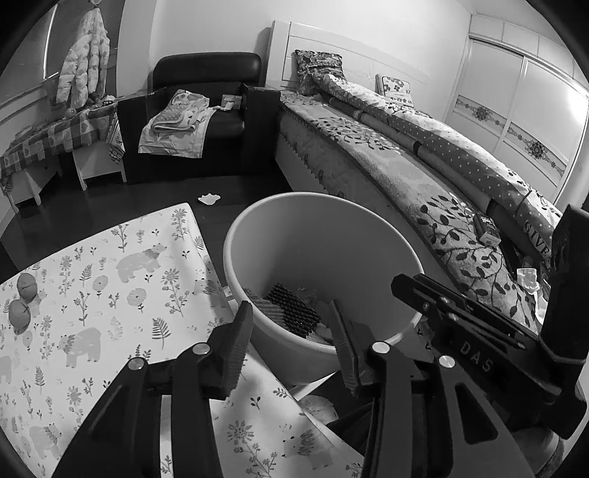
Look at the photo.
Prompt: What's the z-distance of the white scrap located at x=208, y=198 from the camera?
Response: about 110.8cm

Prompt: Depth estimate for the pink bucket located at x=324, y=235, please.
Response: about 33.3cm

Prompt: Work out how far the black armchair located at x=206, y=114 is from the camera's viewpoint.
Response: about 104.1cm

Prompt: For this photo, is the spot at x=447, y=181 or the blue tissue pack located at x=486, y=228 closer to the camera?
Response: the blue tissue pack located at x=486, y=228

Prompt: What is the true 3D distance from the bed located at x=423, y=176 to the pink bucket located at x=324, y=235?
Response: about 39.1cm

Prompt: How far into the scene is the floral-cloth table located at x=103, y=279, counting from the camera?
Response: about 19.1cm

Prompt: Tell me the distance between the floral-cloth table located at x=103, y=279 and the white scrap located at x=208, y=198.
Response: about 98.9cm

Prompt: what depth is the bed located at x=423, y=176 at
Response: about 51.0cm

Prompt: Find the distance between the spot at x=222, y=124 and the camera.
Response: about 105.4cm

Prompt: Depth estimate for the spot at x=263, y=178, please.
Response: about 131.4cm

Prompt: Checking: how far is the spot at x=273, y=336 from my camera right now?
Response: about 16.0cm

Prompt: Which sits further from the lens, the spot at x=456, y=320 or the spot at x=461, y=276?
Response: the spot at x=461, y=276

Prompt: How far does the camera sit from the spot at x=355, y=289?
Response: about 35.2cm

